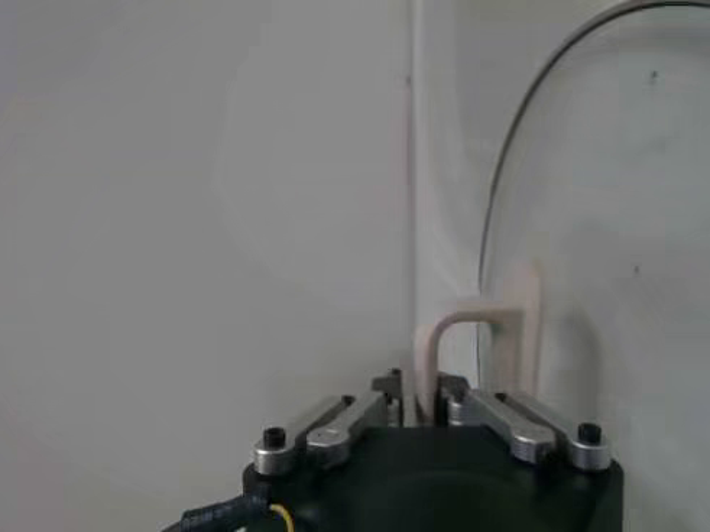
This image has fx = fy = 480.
1. Could you estimate how far point (226,174) is from the camera, in mm?
545
2. Judge whether point (125,175) lies more than 1000mm away from the camera. Yes or no?
no
3. Tell me how far it is between point (226,174) and point (641,310). Give it in mm.
470
4. how far away is point (430,31) from point (125,175)
Give it in mm.
356
5. Range to point (161,25), in mm?
496
6. am i right that point (430,31) is further from camera than point (88,250)
Yes or no?
no
7. For the log: distance between point (363,94) and point (88,250), in mm?
356
